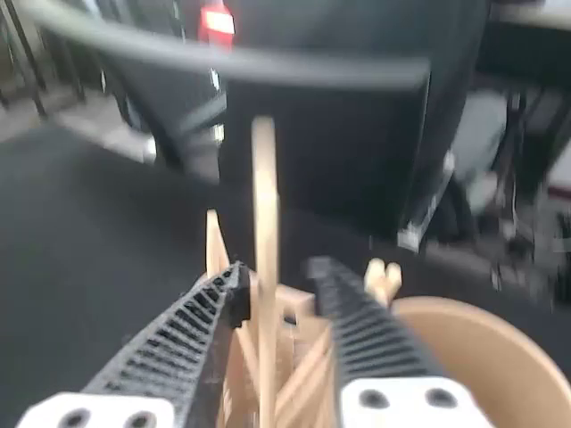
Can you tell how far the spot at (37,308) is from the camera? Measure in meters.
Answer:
Around 0.339 m.
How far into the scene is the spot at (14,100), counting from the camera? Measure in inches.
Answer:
Around 79.6 in.
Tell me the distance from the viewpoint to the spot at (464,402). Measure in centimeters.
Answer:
Around 7.4 cm.
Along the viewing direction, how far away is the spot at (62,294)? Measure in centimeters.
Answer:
Around 34.8 cm.
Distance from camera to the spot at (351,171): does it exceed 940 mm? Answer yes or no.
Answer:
No.
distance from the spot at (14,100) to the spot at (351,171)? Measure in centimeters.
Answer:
Around 217.2 cm.
